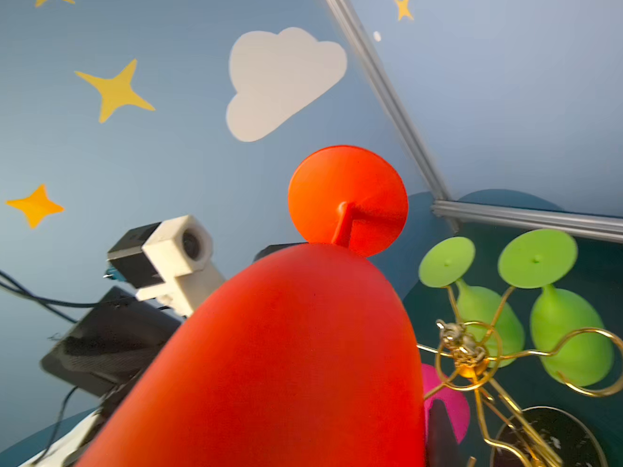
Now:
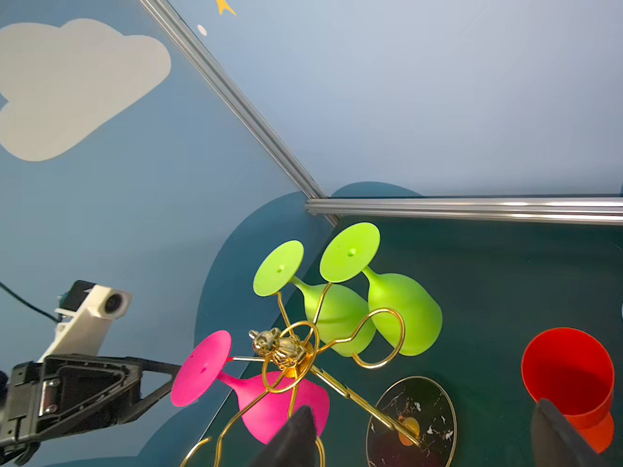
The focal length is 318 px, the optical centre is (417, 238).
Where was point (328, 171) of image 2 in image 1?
[461, 174]
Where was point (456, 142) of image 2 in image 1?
out of view
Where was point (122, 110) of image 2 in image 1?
[306, 105]
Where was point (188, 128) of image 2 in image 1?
[350, 124]
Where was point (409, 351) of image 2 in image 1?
[570, 380]
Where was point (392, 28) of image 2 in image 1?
[585, 26]
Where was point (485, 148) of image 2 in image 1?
out of view
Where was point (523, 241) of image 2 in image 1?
out of view
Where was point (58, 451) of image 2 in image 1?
hidden
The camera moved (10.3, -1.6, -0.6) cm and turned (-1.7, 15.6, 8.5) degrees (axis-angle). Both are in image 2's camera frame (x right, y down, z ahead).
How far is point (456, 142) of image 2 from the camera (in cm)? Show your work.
Match in image 1: out of view, so can't triangulate
Estimated depth ~ 60.2 cm
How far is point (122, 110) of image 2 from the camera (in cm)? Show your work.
Match in image 1: (306, 105)
Lens distortion: small, but non-square pixels can throw off triangulation
Estimated depth ~ 61.4 cm
